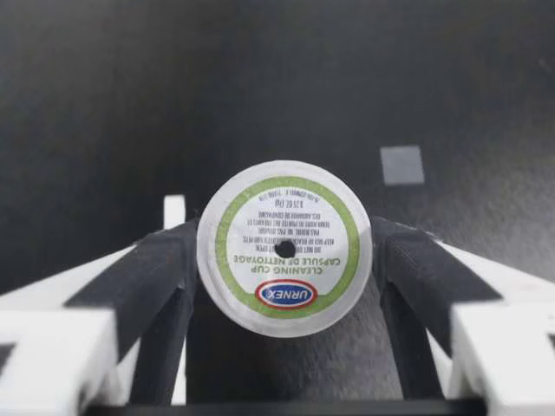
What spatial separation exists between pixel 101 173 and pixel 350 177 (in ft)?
0.368

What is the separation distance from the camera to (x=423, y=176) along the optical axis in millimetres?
255

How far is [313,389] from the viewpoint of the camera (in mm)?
226

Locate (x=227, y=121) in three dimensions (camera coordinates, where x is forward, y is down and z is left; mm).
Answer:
(257, -39, 31)

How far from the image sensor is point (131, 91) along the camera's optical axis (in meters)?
0.259

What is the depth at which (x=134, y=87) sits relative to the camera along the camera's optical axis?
0.854 feet

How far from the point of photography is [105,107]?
0.842 ft

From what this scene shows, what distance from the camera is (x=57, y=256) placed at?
0.236 m

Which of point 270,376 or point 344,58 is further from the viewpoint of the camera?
point 344,58

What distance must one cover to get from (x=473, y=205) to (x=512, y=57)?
0.268 ft

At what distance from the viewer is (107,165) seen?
9.80 inches

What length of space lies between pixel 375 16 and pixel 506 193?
0.108 meters

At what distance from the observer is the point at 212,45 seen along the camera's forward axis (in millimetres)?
268

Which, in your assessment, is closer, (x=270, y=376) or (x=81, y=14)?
(x=270, y=376)

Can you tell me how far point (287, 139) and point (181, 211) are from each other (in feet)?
0.192

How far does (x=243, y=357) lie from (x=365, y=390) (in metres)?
0.052

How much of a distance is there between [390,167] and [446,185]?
0.027m

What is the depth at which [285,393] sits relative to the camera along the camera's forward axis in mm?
225

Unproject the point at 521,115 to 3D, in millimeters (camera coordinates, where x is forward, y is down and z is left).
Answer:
(266, -43, -109)

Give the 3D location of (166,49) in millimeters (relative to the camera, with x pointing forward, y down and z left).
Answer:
(266, -75, 62)
